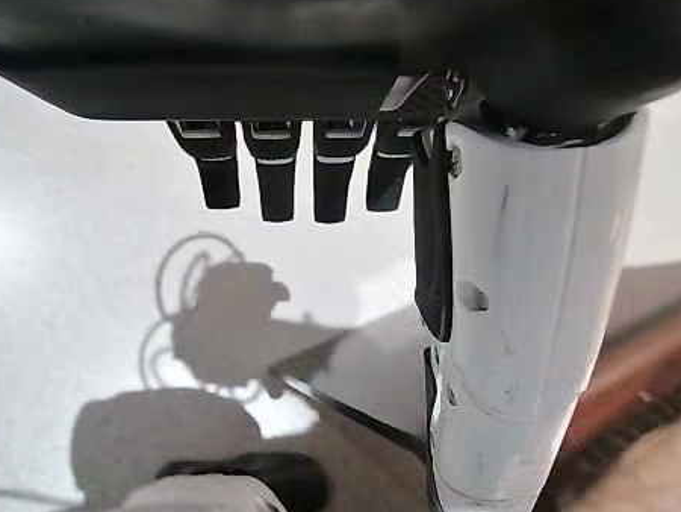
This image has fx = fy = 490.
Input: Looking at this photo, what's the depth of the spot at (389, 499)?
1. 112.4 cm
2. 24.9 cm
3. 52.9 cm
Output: 3. 52.9 cm
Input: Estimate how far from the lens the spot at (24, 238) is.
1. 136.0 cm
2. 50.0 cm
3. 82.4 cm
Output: 2. 50.0 cm
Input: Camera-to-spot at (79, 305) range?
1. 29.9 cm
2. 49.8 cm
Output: 2. 49.8 cm
